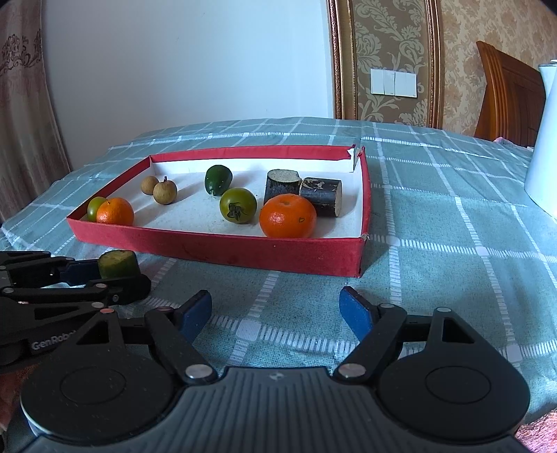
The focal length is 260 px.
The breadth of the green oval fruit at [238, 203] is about 1.3 inches.
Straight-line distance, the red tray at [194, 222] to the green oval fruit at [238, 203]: 2.3 inches.
